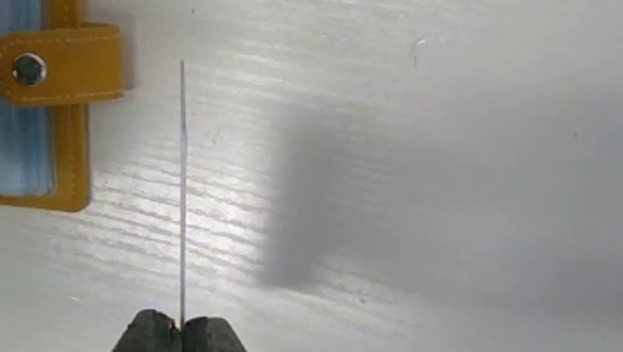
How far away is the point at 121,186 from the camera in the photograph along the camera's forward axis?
0.244 meters

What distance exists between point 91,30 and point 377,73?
0.087 m

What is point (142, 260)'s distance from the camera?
0.810 ft

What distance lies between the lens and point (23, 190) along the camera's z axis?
0.785 ft

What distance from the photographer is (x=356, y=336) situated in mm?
239

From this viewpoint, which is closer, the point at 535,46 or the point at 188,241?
the point at 535,46

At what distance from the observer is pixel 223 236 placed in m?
0.241

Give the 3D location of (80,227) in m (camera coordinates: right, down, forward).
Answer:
(-0.078, 0.017, 0.249)

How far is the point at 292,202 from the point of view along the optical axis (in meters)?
0.235

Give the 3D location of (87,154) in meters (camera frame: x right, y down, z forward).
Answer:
(-0.073, -0.007, 0.243)

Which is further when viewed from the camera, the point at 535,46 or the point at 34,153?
the point at 34,153

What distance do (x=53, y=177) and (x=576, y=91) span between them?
15.6 centimetres

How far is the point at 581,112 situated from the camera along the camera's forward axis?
0.715 ft

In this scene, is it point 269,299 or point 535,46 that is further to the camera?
point 269,299

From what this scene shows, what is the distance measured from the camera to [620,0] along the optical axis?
21.2 cm

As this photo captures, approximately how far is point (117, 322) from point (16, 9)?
10.7cm

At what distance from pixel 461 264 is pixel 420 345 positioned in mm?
28

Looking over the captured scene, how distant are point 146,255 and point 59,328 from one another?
4.5 centimetres

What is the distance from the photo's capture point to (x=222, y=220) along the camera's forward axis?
0.240 meters

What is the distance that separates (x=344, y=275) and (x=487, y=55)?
7.5cm

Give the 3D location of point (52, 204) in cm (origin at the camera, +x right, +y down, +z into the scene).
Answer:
(-8.7, 0.9, 24.6)
